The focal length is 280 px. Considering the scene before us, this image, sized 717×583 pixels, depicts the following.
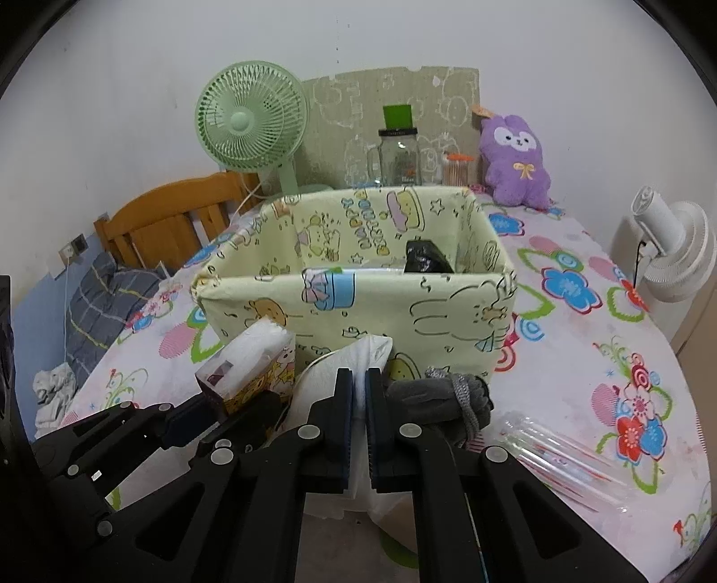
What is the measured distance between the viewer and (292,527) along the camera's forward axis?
44mm

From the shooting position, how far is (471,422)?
123mm

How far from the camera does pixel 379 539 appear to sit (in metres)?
0.11

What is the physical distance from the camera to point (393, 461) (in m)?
0.07

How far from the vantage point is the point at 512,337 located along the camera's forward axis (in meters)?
0.21

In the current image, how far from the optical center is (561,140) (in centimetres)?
41.5

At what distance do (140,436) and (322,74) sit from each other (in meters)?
0.68

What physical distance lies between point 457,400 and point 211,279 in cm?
15.4

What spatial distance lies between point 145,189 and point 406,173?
34.77 inches

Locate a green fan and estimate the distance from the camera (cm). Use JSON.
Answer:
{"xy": [251, 123], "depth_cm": 35.0}

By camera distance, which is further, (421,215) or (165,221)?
(165,221)

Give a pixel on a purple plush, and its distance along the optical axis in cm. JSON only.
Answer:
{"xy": [516, 162], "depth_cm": 39.1}

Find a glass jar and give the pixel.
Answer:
[399, 155]

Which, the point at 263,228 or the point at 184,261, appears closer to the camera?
the point at 263,228

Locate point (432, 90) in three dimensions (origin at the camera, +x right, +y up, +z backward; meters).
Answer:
(0.161, 0.459, -0.436)

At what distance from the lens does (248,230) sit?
0.21m

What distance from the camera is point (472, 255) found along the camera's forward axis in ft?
0.61

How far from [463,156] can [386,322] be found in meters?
0.46

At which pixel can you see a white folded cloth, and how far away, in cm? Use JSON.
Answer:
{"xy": [354, 359], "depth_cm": 13.0}

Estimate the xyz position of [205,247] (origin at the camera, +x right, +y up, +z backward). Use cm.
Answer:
(-29.0, 11.5, -46.7)

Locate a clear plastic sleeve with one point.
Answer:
[560,453]

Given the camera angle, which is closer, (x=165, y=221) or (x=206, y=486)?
(x=206, y=486)
